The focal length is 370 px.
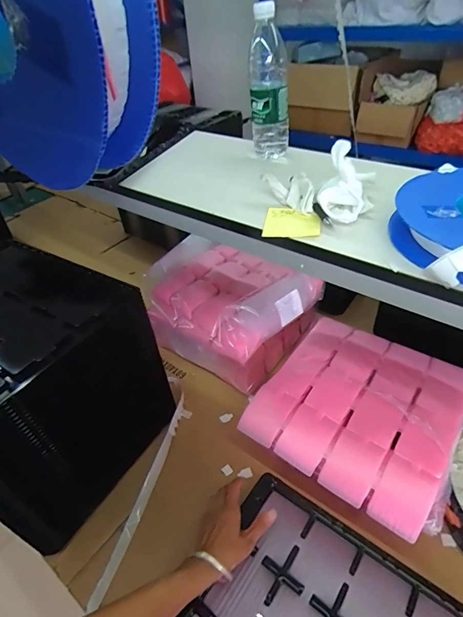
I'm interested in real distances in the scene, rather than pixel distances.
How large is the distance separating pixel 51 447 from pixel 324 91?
2.144m

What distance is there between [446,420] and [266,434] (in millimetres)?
302

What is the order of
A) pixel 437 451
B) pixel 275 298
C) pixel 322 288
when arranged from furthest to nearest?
1. pixel 322 288
2. pixel 275 298
3. pixel 437 451

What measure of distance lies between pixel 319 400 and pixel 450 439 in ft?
0.690

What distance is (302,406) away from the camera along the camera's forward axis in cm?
65.9

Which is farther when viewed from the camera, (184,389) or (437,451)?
(184,389)

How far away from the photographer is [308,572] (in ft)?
1.815

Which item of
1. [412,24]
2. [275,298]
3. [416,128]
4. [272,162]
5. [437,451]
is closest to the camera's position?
[437,451]

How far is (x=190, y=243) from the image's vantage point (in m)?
0.982

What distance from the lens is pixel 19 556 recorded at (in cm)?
128.8

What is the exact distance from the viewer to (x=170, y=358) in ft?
3.067

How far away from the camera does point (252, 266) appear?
3.109 ft

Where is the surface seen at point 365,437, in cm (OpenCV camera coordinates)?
(22.5, 21.6, 62.0)

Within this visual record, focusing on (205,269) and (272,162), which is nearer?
(272,162)

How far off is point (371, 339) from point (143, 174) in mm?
566

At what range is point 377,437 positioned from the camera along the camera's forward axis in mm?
616

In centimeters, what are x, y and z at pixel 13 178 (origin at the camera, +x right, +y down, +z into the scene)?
(-38.6, -23.0, 65.3)

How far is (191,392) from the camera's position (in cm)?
86.8

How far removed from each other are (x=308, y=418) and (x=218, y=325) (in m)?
0.260

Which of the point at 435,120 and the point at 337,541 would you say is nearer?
the point at 337,541

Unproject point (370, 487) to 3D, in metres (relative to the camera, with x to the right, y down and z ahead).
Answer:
(0.216, 0.279, 0.576)

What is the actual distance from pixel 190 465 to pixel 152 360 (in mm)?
255

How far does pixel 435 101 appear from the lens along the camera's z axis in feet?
5.718
